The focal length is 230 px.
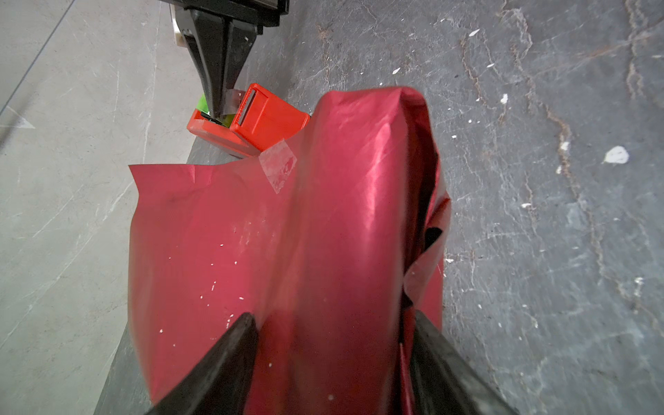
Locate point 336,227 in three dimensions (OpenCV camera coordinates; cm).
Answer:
(0.1, 0.9, 7.3)

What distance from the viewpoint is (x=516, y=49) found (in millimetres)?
141

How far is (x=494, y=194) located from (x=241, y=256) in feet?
0.454

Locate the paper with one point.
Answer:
[323, 215]

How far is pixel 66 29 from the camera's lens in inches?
14.80

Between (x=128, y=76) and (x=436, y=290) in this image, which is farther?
(x=128, y=76)

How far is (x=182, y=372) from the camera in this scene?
0.112m

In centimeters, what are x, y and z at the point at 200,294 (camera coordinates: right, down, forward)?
(-7.2, 5.0, 12.7)

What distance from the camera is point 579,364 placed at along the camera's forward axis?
89mm

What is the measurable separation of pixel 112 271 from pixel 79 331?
8.8 centimetres

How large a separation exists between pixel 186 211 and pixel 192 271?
46 millimetres

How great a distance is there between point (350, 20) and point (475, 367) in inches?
12.14

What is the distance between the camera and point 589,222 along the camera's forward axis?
0.099 m

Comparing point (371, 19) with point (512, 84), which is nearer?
point (512, 84)

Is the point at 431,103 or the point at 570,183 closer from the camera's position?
the point at 570,183

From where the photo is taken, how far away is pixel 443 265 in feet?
0.418

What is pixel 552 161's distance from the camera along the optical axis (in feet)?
0.371

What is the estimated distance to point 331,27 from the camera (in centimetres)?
28.5
